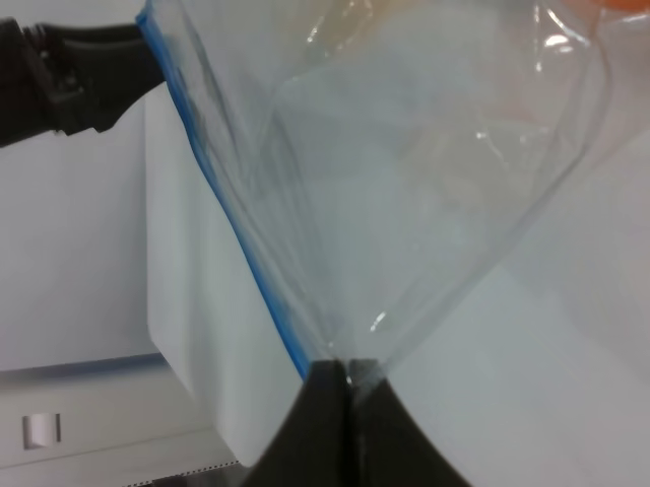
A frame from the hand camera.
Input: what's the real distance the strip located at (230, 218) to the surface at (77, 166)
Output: I'd say 32.6 cm.
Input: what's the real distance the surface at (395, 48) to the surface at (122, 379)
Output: I'd say 74.7 cm.
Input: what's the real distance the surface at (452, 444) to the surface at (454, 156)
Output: I'd say 13.2 cm.
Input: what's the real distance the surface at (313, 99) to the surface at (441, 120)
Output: I'd say 10.7 cm.
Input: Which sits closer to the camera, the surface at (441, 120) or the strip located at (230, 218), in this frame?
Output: It's the surface at (441, 120).
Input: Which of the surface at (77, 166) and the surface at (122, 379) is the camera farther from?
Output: The surface at (122, 379) is further away.
